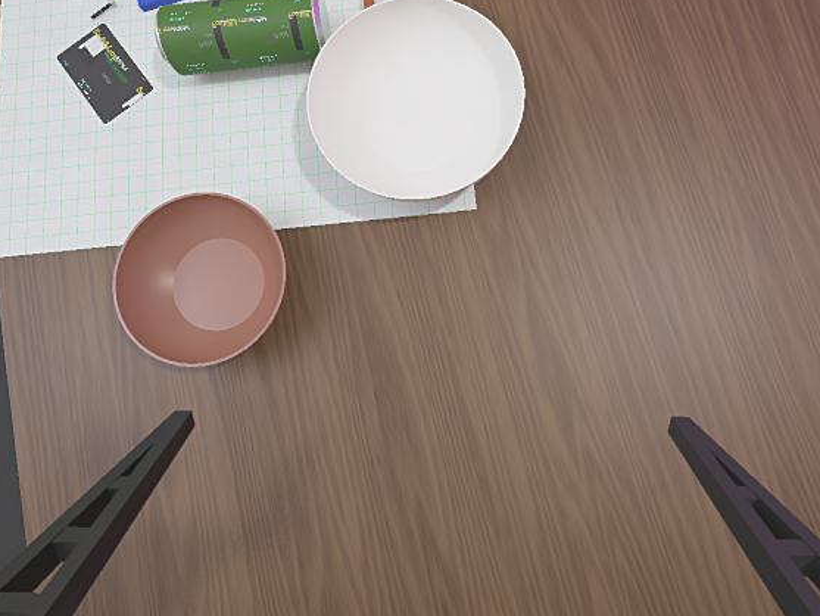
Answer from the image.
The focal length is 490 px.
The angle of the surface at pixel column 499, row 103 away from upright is 50°.
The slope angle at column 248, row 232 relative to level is 40°.
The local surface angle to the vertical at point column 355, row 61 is 49°.
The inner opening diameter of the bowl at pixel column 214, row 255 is 13.0 centimeters.
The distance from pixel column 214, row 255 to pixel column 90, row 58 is 22.5 centimeters.
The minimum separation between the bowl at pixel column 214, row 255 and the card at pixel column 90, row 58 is 12.0 centimeters.
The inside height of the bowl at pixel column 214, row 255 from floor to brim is 3.3 centimeters.
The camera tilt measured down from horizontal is 83°.
